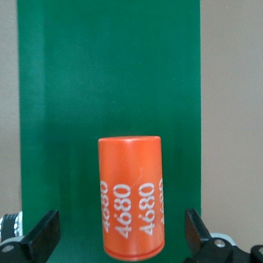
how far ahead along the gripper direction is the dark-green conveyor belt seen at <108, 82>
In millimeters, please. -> 18 mm.
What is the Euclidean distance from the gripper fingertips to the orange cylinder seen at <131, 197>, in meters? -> 0.054 m.
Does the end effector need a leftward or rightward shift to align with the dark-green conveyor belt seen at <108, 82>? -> Left.
